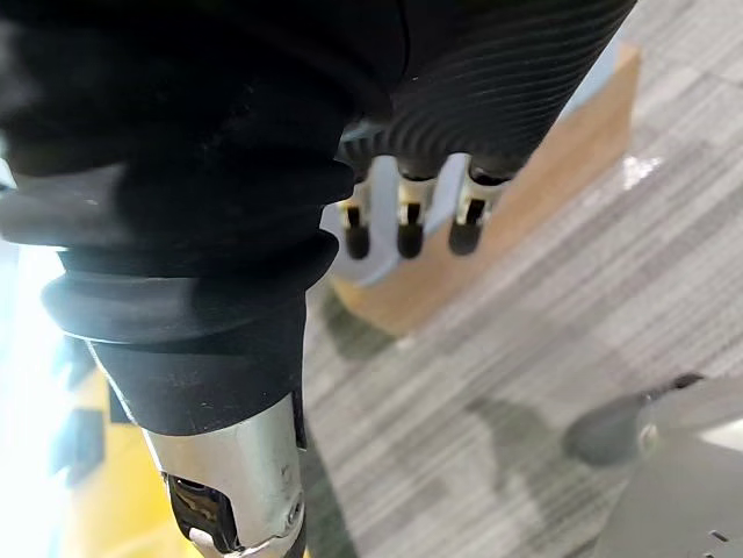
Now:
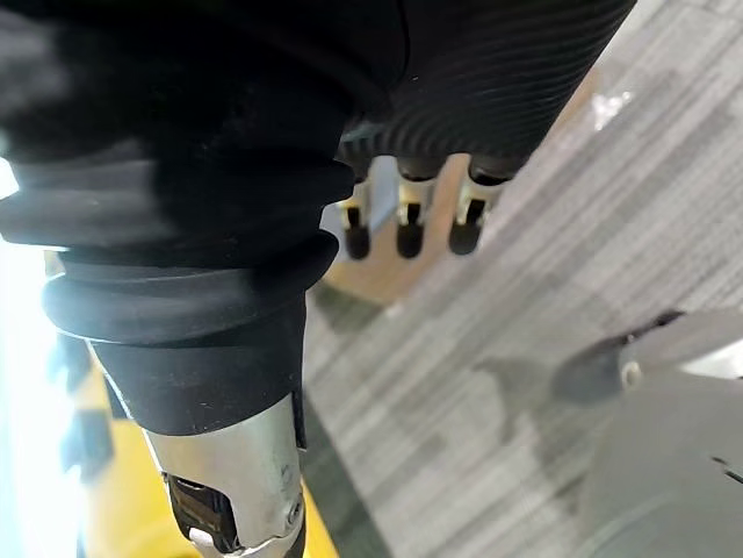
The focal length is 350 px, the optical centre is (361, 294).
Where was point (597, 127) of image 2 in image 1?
[626, 186]
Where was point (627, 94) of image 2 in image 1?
[658, 159]
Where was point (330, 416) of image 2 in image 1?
[328, 446]
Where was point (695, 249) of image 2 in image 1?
[720, 316]
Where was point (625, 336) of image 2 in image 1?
[642, 396]
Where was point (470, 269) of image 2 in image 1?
[488, 310]
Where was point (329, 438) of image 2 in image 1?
[324, 470]
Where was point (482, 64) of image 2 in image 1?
on the gripper
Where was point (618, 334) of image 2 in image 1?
[635, 393]
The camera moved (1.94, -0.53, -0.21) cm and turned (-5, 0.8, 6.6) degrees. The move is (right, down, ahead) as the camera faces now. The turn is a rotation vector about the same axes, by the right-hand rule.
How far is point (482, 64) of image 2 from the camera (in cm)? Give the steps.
Same point in image 1: it moves with the camera, so can't triangulate
Depth ≈ 7.0 cm
